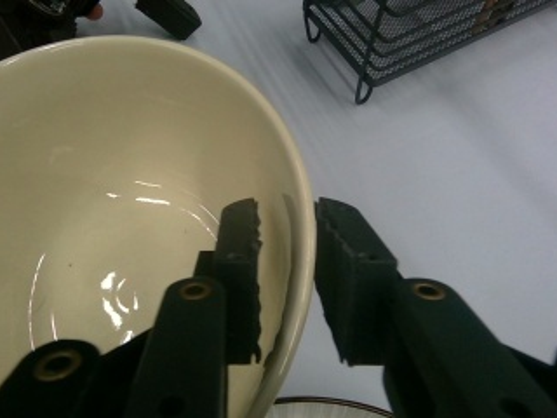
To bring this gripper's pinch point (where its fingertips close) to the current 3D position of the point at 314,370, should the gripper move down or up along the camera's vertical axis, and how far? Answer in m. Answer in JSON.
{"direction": "down", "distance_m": 0.071}

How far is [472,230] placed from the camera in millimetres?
223

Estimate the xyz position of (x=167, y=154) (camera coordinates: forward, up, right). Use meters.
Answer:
(0.159, 0.024, -0.047)

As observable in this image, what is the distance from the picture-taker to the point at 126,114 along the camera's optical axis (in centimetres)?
14.4

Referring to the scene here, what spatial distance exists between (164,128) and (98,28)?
182 millimetres

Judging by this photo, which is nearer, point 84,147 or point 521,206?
point 84,147

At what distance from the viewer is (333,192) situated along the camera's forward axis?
0.228 meters

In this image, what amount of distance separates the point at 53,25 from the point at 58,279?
0.123 meters

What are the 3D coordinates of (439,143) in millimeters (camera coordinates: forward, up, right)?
(246, 41, 101)

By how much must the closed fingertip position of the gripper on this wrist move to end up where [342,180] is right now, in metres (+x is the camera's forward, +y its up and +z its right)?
(0.119, 0.026, 0.037)

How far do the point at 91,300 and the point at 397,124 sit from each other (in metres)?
0.206

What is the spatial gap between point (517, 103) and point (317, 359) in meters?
0.215

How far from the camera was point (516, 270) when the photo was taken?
0.215m

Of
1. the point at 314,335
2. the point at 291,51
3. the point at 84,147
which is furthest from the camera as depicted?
the point at 291,51

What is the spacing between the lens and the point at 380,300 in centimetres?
7.6

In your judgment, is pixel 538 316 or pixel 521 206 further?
pixel 521 206

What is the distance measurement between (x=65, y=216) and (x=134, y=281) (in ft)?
0.137

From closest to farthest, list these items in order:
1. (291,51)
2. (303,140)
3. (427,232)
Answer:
(427,232) < (303,140) < (291,51)

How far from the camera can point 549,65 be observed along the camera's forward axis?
10.94 inches

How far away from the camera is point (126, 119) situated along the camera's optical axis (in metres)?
0.147

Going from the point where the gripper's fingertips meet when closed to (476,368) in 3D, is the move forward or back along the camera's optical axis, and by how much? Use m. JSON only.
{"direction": "back", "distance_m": 0.058}

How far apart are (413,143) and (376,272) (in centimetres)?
19.0

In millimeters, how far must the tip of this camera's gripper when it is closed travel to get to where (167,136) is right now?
72

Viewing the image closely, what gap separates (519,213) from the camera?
229 millimetres

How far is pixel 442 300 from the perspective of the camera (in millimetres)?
69

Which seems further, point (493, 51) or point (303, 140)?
point (493, 51)

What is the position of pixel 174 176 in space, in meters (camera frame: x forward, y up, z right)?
(0.164, 0.014, -0.046)
